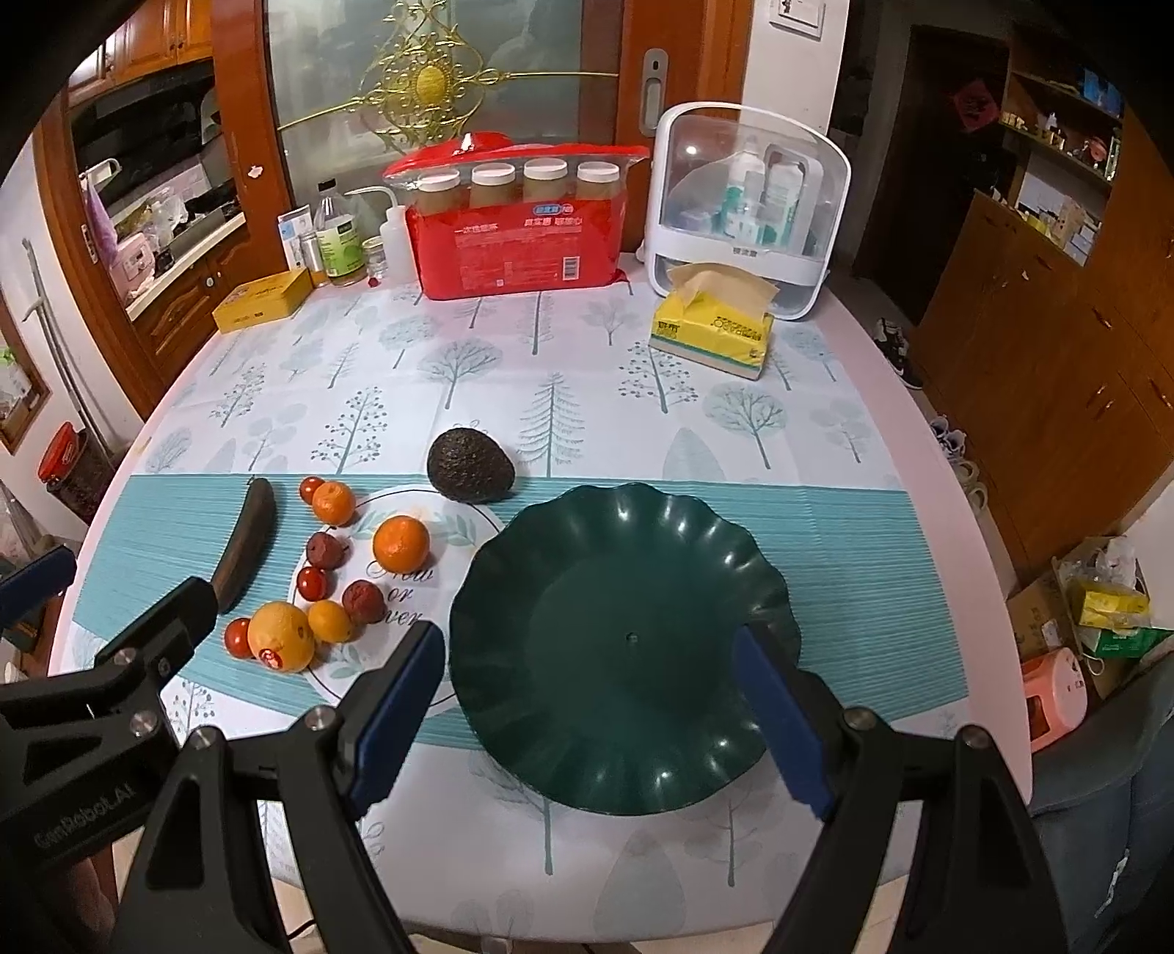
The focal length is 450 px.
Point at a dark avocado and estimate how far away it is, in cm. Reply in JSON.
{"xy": [469, 466], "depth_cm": 33.8}
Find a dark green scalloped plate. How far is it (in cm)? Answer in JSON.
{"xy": [608, 587], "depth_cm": 32.0}
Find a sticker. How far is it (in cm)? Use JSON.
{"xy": [271, 660], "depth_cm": 24.0}
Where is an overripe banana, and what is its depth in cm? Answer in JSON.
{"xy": [245, 547], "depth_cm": 30.1}
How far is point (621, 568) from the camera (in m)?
0.33
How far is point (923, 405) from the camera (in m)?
1.60
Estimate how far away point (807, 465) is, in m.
0.41
